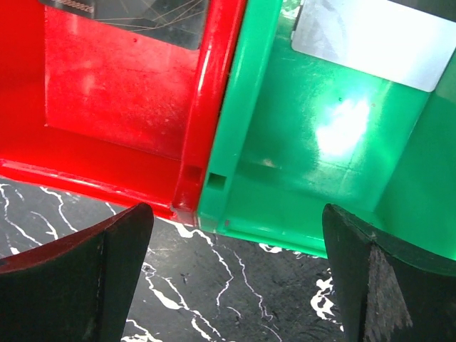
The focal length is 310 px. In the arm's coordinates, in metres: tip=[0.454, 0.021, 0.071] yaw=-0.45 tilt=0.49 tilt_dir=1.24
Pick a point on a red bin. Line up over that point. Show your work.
Red bin: at (113, 100)
Spot straight below the gripper: (243, 170)
Offset right in the picture ≈ -0.077 m
Offset up in the picture ≈ 0.045 m
Picture right, in the arm's axes = (cos(yaw), sin(yaw)) = (cos(-0.45), sin(-0.45)) = (0.900, -0.435)
Picture up, in the arm's axes = (-sin(yaw), cos(yaw)) = (0.435, 0.900)
Move = offset right · picture right + offset up · picture up = -0.077 · (0.900, -0.435) + 0.045 · (0.435, 0.900) = (-0.050, 0.074) m
Goal = tip + move = (0.454, 0.021) + (-0.050, 0.074) = (0.404, 0.095) m
Distance to move = √((-0.050)² + 0.074²) = 0.089 m
Lined up to begin with (within 0.02 m)? 0.089 ≥ 0.02, so no
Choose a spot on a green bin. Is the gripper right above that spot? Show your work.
Green bin: at (347, 178)
Spot straight below the gripper: (243, 170)
Offset right in the picture ≈ 0.068 m
Offset up in the picture ≈ -0.005 m
Picture right, in the arm's axes = (cos(yaw), sin(yaw)) = (cos(-0.45), sin(-0.45)) = (0.900, -0.435)
Picture up, in the arm's axes = (-sin(yaw), cos(yaw)) = (0.435, 0.900)
Move = offset right · picture right + offset up · picture up = 0.068 · (0.900, -0.435) + (-0.005) · (0.435, 0.900) = (0.059, -0.034) m
Goal = tip + move = (0.454, 0.021) + (0.059, -0.034) = (0.513, -0.013) m
Distance to move = √(0.059² + (-0.034)²) = 0.068 m
Lined up (within 0.02 m)? 0.068 ≥ 0.02, so no
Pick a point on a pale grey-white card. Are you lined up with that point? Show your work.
Pale grey-white card: at (375, 35)
Spot straight below the gripper: (243, 170)
Offset right in the picture ≈ 0.073 m
Offset up in the picture ≈ 0.080 m
Picture right, in the arm's axes = (cos(yaw), sin(yaw)) = (cos(-0.45), sin(-0.45)) = (0.900, -0.435)
Picture up, in the arm's axes = (-sin(yaw), cos(yaw)) = (0.435, 0.900)
Move = offset right · picture right + offset up · picture up = 0.073 · (0.900, -0.435) + 0.080 · (0.435, 0.900) = (0.100, 0.040) m
Goal = tip + move = (0.454, 0.021) + (0.100, 0.040) = (0.554, 0.061) m
Distance to move = √(0.100² + 0.040²) = 0.108 m
Lined up (within 0.02 m)? 0.108 ≥ 0.02, so no
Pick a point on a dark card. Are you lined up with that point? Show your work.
Dark card: at (133, 15)
Spot straight below the gripper: (243, 170)
Offset right in the picture ≈ -0.058 m
Offset up in the picture ≈ 0.091 m
Picture right, in the arm's axes = (cos(yaw), sin(yaw)) = (cos(-0.45), sin(-0.45)) = (0.900, -0.435)
Picture up, in the arm's axes = (-sin(yaw), cos(yaw)) = (0.435, 0.900)
Move = offset right · picture right + offset up · picture up = -0.058 · (0.900, -0.435) + 0.091 · (0.435, 0.900) = (-0.013, 0.107) m
Goal = tip + move = (0.454, 0.021) + (-0.013, 0.107) = (0.441, 0.128) m
Distance to move = √((-0.013)² + 0.107²) = 0.108 m
Lined up (within 0.02 m)? 0.108 ≥ 0.02, so no
